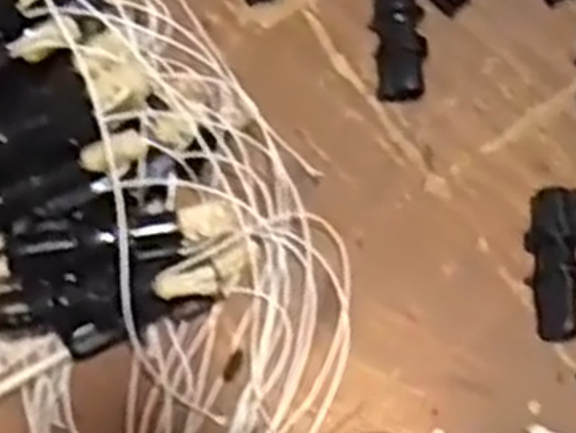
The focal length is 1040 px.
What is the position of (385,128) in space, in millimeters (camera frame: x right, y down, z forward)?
(46, -42, 488)

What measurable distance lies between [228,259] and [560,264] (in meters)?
0.14

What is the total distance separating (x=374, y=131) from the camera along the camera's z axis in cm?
48.7

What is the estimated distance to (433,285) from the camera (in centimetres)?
46.3

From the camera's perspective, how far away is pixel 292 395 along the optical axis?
440 millimetres

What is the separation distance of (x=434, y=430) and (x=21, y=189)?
0.639 ft

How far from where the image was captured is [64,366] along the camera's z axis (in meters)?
0.44

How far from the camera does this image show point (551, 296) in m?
0.45

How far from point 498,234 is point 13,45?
225 mm

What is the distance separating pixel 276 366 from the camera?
0.44 metres

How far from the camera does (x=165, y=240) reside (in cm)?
42.3

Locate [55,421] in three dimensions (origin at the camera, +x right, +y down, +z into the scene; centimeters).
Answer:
(-9.3, 8.1, 43.1)

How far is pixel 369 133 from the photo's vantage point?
487mm

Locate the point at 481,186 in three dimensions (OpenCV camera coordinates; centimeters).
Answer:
(9.0, -1.4, 47.8)

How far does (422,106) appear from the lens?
49.0 centimetres

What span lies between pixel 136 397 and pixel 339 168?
13.6 cm
